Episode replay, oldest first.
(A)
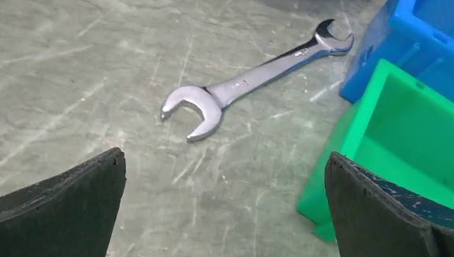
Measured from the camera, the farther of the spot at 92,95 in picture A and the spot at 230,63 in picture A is the spot at 230,63 in picture A.
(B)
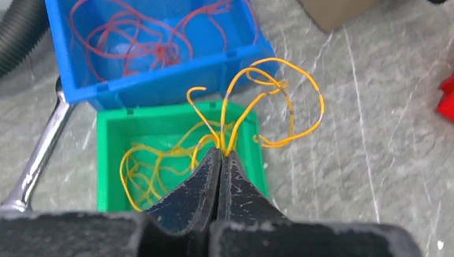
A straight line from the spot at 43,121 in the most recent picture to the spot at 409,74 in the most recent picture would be 51.3 cm long.
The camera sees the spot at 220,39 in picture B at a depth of 48.4 cm.
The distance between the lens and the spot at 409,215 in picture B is 43.5 cm.
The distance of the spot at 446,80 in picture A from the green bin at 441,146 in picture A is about 6.1 cm.
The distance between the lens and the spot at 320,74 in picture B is 48.3 cm.
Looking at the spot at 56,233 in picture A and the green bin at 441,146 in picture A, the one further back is the green bin at 441,146 in picture A.
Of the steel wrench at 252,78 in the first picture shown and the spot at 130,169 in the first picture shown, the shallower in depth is the spot at 130,169 in the first picture shown.
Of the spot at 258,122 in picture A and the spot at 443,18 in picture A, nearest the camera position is the spot at 258,122 in picture A.
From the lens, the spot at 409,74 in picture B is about 49.3 cm away.
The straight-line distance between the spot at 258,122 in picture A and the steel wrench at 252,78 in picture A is 4.1 cm.
